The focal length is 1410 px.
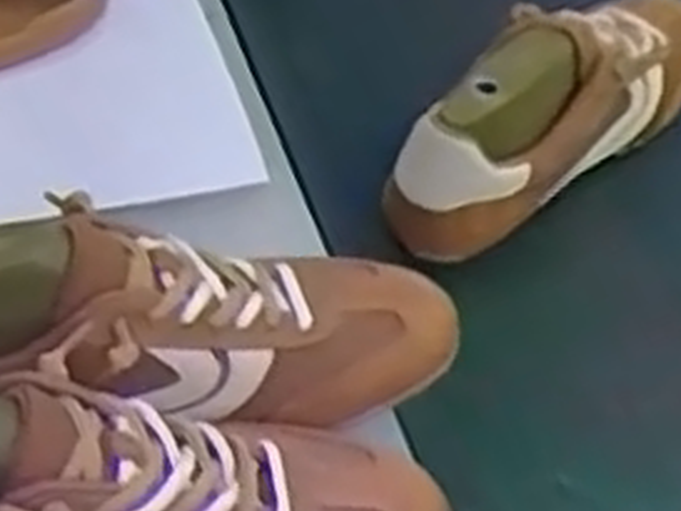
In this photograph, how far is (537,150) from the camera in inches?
27.23

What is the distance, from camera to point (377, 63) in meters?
0.90

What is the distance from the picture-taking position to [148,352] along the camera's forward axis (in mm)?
498

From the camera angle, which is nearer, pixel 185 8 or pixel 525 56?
pixel 525 56

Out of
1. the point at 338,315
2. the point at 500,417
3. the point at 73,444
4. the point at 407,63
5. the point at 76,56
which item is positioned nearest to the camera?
the point at 73,444

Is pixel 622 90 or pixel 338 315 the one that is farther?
pixel 622 90

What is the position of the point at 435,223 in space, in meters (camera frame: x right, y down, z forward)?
(0.045, -0.015, 0.690)

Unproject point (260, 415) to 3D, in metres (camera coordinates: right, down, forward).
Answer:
(-0.029, 0.059, 0.519)

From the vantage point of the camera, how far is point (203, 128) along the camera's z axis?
771mm

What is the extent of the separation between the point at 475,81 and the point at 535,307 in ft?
0.37

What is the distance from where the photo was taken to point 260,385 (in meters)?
0.52

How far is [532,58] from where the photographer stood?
0.68 meters

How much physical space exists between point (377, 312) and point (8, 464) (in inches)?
6.74

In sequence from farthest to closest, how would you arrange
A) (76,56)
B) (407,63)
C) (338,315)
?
(407,63) → (76,56) → (338,315)

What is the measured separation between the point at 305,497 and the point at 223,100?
0.34 metres

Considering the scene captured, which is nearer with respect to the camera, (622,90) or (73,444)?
(73,444)

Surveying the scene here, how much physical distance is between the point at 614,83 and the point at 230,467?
0.32 m

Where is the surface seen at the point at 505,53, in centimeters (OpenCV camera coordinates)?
(7.7, -9.5, 68.2)

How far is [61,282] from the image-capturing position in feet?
1.60

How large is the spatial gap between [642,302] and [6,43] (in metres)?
0.34

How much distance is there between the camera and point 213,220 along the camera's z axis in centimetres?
64.5

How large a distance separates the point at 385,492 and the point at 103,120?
0.33 metres

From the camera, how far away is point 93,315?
48.5cm
